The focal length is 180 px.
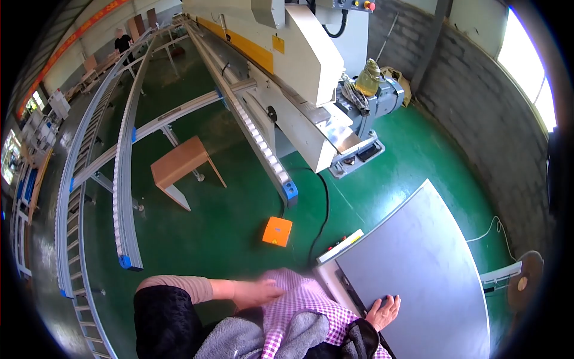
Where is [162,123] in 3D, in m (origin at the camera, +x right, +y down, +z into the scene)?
(-0.804, -0.344, 1.027)

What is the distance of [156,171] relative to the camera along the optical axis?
1.09 meters

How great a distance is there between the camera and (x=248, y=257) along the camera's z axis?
1335 mm

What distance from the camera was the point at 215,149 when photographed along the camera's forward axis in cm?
187.6

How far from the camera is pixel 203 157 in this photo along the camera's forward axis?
1158 millimetres

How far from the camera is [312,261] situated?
1.32m

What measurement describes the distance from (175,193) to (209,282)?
1.20m

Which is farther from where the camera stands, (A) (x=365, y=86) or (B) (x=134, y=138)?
(B) (x=134, y=138)

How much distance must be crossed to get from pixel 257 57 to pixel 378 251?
120.3 centimetres

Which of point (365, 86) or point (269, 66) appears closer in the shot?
point (365, 86)

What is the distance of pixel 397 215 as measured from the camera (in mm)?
613

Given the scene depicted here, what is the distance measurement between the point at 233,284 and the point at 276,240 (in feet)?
2.96

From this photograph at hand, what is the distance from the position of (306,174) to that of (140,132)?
4.646ft

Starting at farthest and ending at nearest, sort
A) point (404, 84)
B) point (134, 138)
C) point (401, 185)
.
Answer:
point (404, 84) > point (401, 185) > point (134, 138)

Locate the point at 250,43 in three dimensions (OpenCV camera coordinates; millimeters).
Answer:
(-208, -869, 989)

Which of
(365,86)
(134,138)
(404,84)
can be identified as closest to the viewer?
(365,86)

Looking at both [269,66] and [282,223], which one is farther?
[282,223]

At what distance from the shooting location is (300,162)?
5.924 feet

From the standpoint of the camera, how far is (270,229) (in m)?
1.32

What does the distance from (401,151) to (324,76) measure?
181.5 cm

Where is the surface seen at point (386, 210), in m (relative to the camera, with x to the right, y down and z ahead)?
(0.984, 0.343, 1.508)

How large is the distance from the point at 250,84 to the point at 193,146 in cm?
62.5

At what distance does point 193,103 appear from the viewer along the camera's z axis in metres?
1.05
